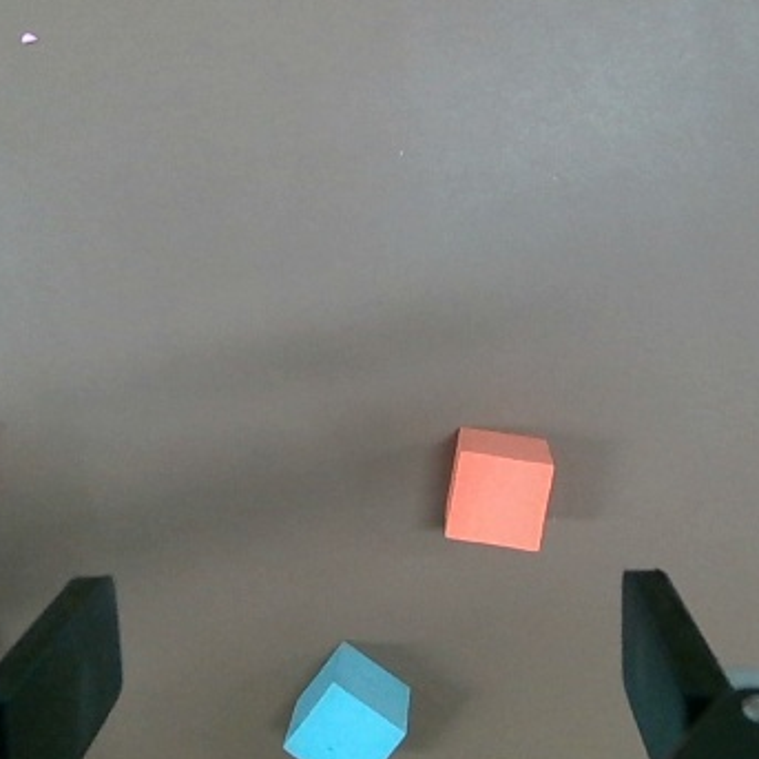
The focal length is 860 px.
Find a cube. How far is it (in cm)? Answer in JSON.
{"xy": [501, 483], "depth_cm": 55.0}
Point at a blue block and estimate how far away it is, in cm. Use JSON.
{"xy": [348, 726], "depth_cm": 56.8}
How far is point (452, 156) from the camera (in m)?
0.590
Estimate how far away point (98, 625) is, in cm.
14.1
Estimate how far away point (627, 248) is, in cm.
59.1
